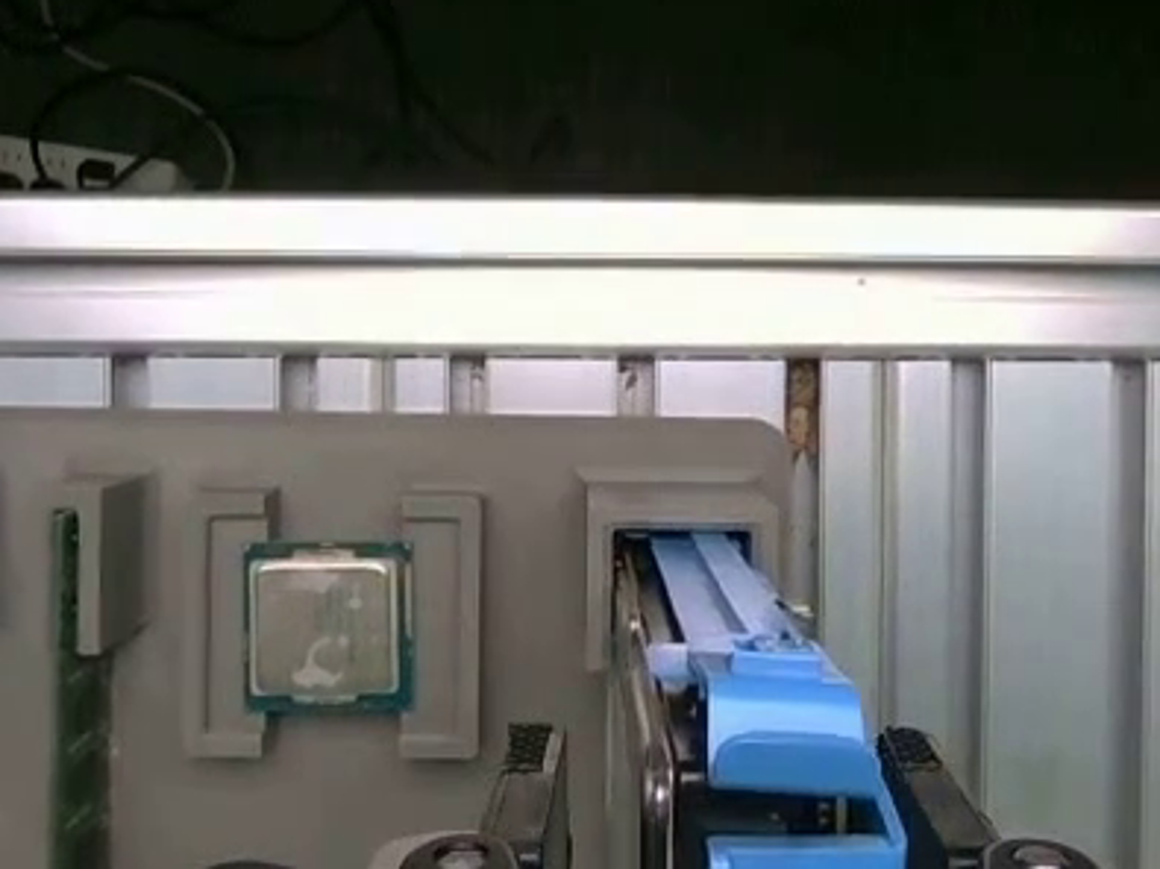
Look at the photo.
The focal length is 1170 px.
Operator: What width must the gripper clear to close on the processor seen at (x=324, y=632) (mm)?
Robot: 36 millimeters.
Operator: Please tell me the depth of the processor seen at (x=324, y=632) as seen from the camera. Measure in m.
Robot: 0.252 meters.
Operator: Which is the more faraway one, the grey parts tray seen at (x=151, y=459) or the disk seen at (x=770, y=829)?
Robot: The grey parts tray.
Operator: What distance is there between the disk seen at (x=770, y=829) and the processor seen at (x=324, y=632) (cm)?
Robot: 15.5 centimeters.
